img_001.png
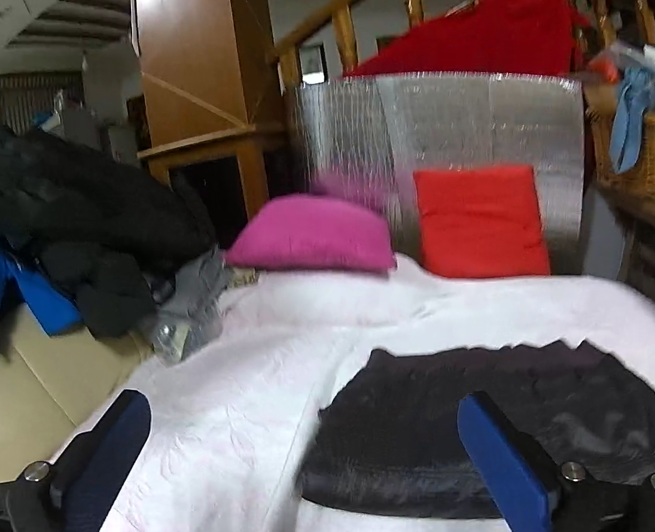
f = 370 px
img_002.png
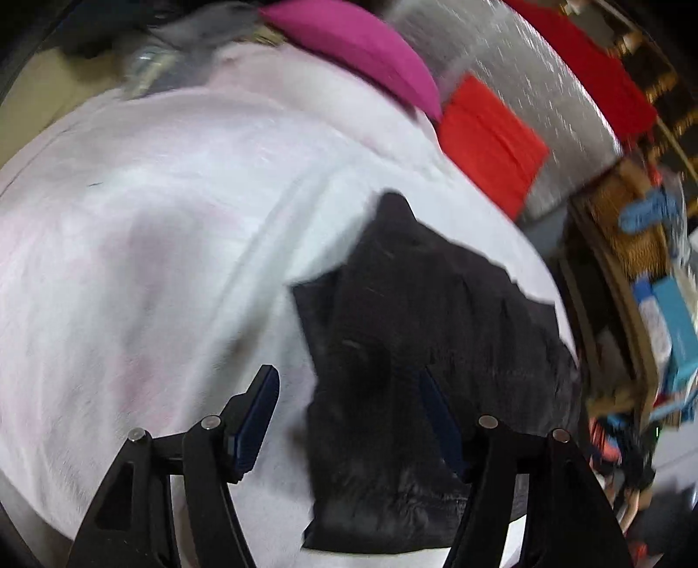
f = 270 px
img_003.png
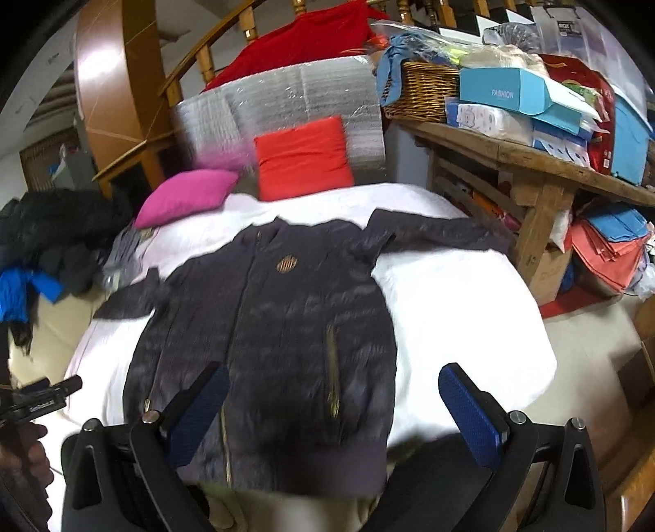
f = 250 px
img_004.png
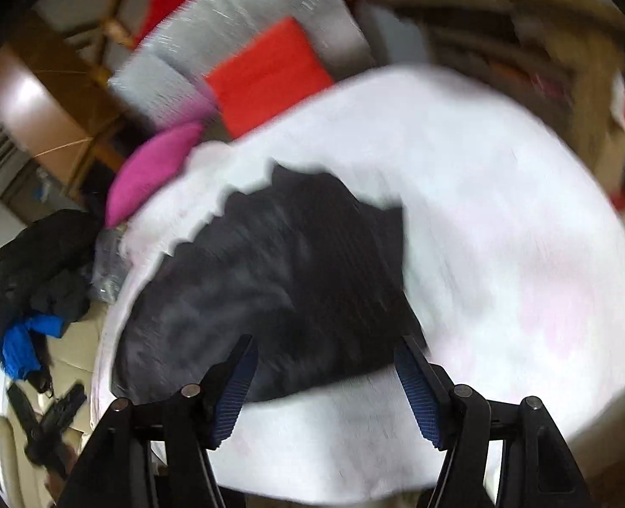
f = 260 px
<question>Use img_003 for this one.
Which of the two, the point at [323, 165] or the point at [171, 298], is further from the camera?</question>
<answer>The point at [323, 165]</answer>
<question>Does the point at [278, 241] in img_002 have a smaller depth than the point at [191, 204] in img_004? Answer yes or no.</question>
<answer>Yes</answer>
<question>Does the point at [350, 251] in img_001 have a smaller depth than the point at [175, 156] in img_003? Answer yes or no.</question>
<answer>Yes</answer>
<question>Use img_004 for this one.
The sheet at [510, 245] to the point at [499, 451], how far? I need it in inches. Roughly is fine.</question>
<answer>Approx. 7 inches</answer>
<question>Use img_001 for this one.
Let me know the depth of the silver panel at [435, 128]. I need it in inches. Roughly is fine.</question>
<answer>Approx. 42 inches</answer>
